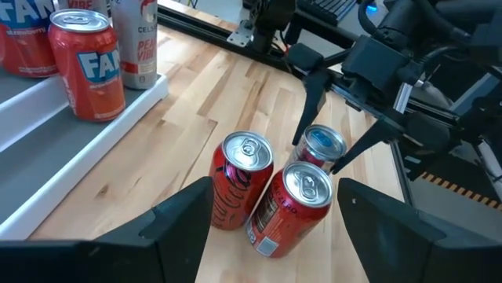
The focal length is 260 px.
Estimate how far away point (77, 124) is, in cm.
32.3
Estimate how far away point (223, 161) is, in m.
0.248
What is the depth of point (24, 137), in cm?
29.1
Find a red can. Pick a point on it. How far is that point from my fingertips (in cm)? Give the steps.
Where the fingertips would meet: pixel (276, 188), depth ≈ 11.0 cm
Red can: pixel (295, 203), depth ≈ 23.3 cm
Forward = object depth - fingertip depth = 23.3 - 11.0 = 12.3 cm
Right of the fingertips ≈ 2.9 cm
Down from the fingertips ≈ 3.6 cm
Distance = √(forward² + right² + down²) = √(12.3² + 2.9² + 3.6²) = 13.1 cm
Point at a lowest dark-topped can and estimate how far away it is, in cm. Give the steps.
Pixel: (319, 149)
Edge pixels: (300, 141), (335, 163)
Size in pixels = √((335 - 300)² + (163 - 141)²) = 41 px
Real size ≈ 4.5 cm
Distance from the camera = focal length · real size / size in pixels = 260 · 4.5 / 41 = 28.5 cm
